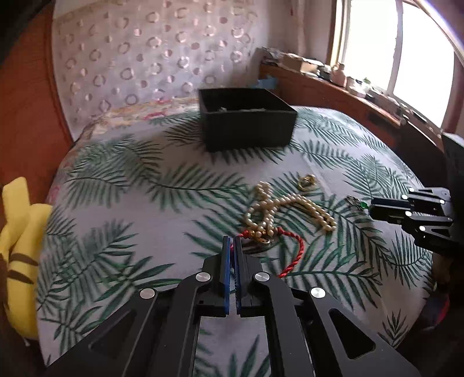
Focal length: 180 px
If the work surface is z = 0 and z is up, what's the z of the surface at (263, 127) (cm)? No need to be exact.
3 cm.
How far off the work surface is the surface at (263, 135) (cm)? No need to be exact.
2 cm.
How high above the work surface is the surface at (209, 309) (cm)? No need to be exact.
6 cm.
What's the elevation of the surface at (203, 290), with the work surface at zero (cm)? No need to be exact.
5 cm.
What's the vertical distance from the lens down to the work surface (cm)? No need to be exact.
14 cm.
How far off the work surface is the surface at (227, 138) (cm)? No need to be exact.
2 cm.
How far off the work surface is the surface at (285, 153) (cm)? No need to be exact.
0 cm.
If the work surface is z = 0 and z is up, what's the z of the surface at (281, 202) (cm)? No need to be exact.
0 cm.
